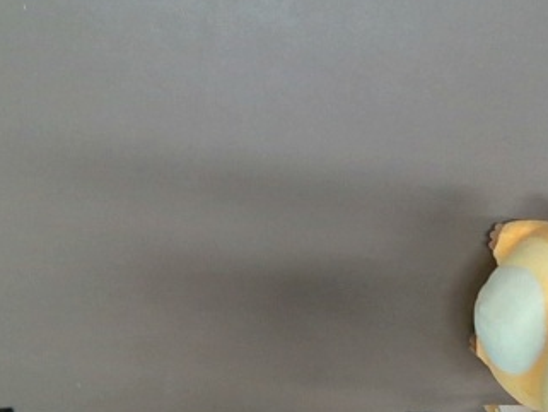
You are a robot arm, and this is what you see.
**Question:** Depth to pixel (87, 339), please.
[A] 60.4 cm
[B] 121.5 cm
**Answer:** [A]

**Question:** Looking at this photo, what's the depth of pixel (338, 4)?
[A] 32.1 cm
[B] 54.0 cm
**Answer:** [B]

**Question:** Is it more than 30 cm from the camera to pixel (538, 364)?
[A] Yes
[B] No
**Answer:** [A]

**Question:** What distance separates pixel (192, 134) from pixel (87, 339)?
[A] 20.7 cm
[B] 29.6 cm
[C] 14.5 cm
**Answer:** [A]

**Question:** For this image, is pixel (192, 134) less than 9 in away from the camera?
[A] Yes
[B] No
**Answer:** [B]

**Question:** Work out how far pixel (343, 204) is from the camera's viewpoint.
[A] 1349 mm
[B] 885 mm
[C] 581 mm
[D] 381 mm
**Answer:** [C]

